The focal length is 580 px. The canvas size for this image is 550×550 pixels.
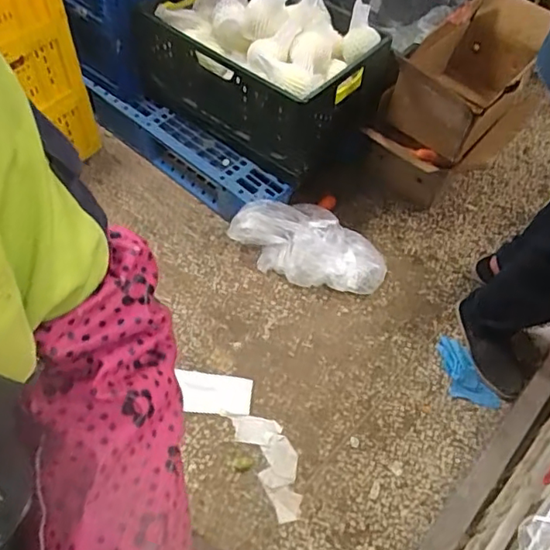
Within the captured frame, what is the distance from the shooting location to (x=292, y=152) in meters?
1.478

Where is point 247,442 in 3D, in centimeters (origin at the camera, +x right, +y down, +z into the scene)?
(-6.1, 38.1, 135.9)

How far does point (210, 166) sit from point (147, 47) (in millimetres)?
358

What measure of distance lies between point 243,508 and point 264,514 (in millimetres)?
47

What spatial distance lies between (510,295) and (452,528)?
50.8 cm

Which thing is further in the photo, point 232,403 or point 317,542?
point 232,403

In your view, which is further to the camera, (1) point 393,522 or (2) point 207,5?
(2) point 207,5

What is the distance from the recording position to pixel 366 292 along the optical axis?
155.5cm

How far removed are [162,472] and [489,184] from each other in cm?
162.0

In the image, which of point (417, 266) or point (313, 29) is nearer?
point (313, 29)

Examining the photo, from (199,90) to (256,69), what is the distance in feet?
0.883

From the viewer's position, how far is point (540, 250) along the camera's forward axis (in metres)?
1.116

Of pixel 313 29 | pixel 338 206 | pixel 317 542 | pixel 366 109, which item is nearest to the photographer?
pixel 317 542

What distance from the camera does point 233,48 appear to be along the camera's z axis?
1467 millimetres

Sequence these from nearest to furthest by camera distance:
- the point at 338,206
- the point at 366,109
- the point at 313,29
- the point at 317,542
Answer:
1. the point at 317,542
2. the point at 313,29
3. the point at 366,109
4. the point at 338,206

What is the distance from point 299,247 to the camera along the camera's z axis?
155.8 cm

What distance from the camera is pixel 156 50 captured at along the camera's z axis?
1562 mm

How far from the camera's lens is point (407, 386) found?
4.710 feet

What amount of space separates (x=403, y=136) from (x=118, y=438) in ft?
4.661

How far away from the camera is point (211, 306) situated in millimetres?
1553

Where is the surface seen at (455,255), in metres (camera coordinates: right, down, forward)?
(0.515, -0.057, 1.638)

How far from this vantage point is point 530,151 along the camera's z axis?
6.041ft

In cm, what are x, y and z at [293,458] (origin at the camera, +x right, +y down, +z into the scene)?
(4.4, 40.9, 133.3)
